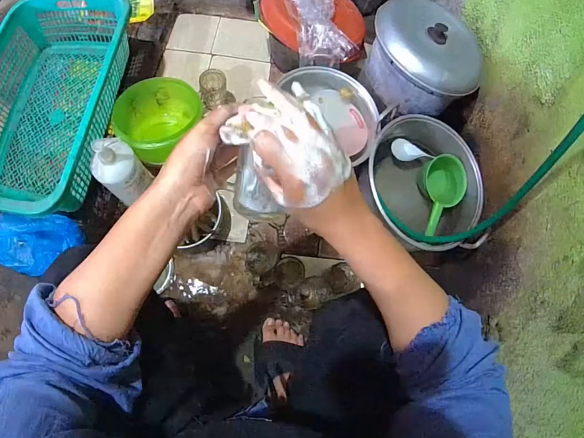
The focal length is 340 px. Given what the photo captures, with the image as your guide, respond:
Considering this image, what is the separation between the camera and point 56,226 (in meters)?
0.68

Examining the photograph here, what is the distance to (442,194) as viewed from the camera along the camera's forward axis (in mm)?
880

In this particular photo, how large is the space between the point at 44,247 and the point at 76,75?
51.4cm

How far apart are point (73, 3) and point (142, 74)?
0.31 meters

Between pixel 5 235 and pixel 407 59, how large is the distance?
107.3cm

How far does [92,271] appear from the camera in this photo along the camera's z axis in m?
0.28

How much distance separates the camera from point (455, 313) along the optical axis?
0.32m

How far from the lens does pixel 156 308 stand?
41.0 cm

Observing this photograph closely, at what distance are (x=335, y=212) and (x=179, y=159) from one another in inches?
6.03

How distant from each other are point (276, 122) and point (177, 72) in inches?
34.36

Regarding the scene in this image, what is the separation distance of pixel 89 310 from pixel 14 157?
75.5cm

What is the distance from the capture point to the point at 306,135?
29.0 cm

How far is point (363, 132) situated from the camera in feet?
2.97

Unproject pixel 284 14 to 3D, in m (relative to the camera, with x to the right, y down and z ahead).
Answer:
(0.001, -0.540, 0.800)

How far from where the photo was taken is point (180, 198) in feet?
0.99

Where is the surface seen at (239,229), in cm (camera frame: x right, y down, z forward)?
(-13.9, 2.9, 91.5)

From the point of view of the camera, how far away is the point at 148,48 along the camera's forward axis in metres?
0.87

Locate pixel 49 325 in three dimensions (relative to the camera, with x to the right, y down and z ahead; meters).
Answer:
(-0.212, 0.107, 0.245)
